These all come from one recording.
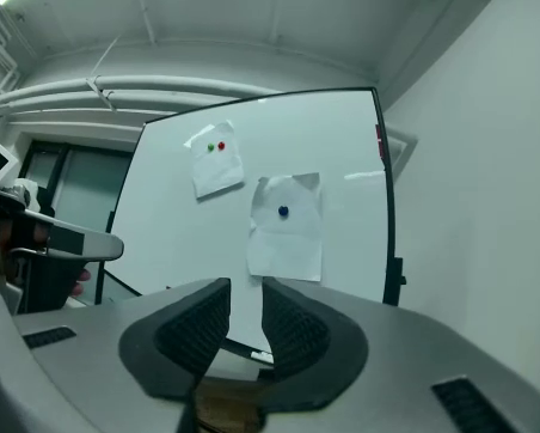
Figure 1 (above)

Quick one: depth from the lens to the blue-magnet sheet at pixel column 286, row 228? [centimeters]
53.0
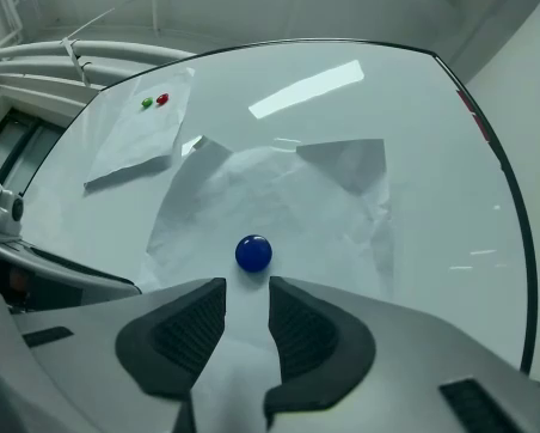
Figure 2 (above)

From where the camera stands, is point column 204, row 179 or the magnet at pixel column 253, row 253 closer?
magnet at pixel column 253, row 253
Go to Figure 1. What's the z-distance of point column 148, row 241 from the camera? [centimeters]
65.5
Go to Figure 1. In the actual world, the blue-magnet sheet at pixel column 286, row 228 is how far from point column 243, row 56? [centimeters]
217.0
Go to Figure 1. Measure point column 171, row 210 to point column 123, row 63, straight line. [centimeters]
248.1
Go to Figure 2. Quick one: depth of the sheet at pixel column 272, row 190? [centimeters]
17.1
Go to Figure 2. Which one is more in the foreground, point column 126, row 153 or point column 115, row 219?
point column 115, row 219
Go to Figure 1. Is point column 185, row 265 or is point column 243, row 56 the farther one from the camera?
point column 243, row 56
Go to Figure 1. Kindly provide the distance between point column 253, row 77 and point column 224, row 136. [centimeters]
150.4
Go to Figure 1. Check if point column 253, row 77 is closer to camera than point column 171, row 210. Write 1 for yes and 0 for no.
0
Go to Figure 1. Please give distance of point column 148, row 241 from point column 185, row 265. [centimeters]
22.8
